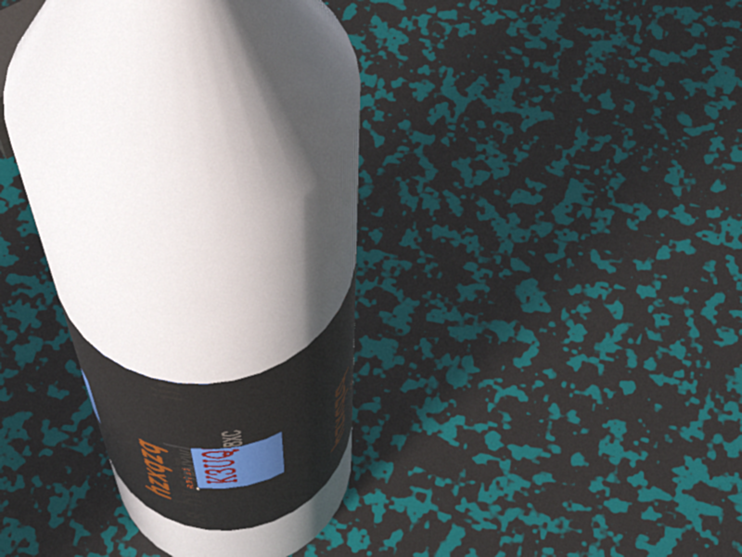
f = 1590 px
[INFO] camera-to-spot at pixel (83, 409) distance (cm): 60.5
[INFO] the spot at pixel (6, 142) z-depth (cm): 65.1
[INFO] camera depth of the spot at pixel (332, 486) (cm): 56.1
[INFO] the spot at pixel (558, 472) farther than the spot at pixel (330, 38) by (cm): 21.0
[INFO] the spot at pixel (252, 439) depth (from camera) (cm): 47.9
